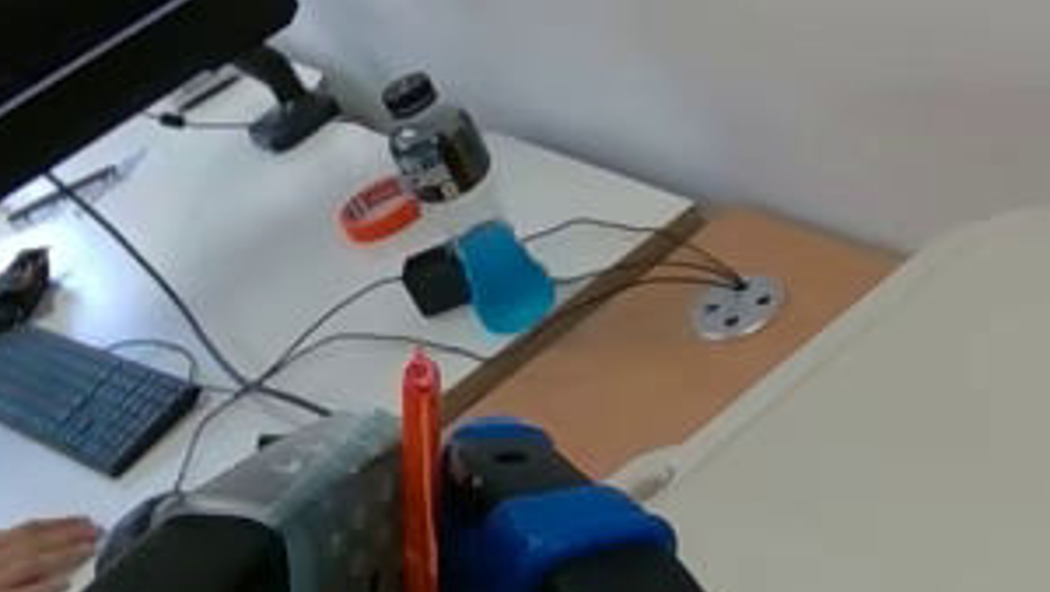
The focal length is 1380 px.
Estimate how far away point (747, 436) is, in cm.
60.6
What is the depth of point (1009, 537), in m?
0.508
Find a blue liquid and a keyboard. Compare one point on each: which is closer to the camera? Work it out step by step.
Blue liquid: pixel (516, 288), depth ≈ 114.8 cm
Keyboard: pixel (96, 408), depth ≈ 132.6 cm
Comparison: 114.8 < 132.6
Answer: blue liquid
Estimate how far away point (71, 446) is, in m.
1.290
